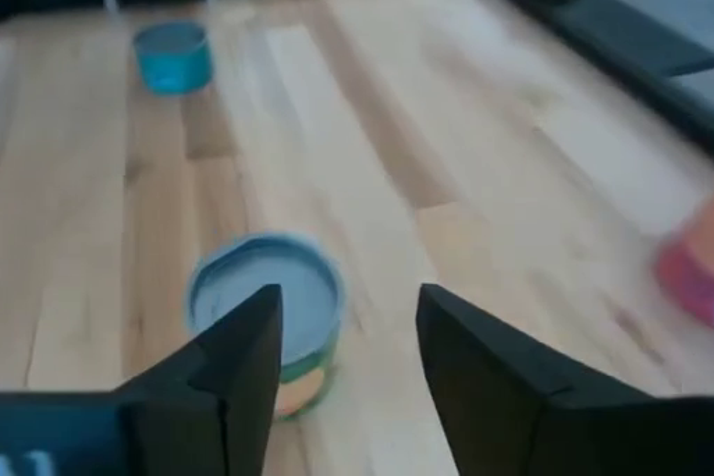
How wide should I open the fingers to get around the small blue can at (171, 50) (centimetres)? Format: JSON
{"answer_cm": 5.9}
